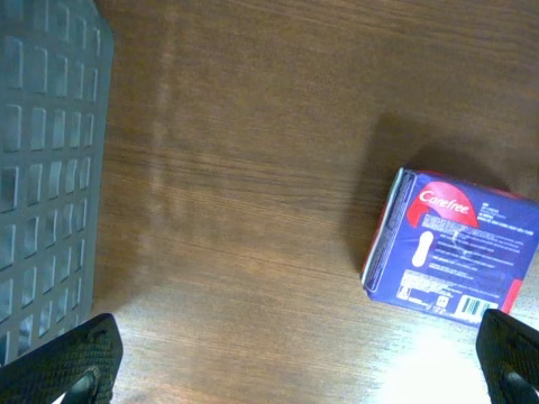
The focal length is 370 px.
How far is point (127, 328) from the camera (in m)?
0.383
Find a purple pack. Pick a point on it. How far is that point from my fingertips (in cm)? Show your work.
Where the fingertips would meet: at (298, 331), depth ≈ 9.5 cm
Purple pack: at (459, 233), depth ≈ 29.9 cm
Forward = object depth − fingertip depth = 29.9 − 9.5 = 20.4 cm
Right of the fingertips ≈ 13.1 cm
Down from the fingertips ≈ -0.8 cm
Total distance = √(forward² + right² + down²) = √(20.4² + 13.1² + (-0.8)²) = 24.3 cm
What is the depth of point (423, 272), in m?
0.305
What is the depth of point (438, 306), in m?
0.310
